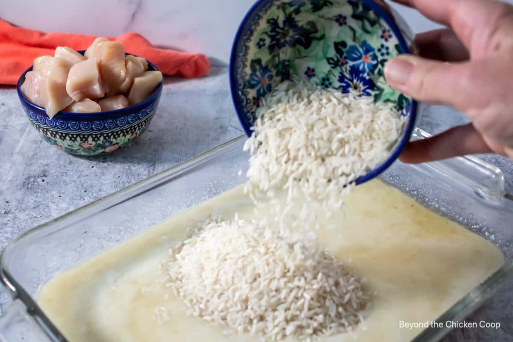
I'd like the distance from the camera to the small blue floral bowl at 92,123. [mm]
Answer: 628
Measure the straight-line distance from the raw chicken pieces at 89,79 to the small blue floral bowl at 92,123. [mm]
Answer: 37
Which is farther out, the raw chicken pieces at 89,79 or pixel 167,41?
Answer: pixel 167,41
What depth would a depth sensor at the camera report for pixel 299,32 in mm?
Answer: 528
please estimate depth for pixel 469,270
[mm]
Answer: 563
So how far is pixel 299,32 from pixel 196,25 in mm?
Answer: 308
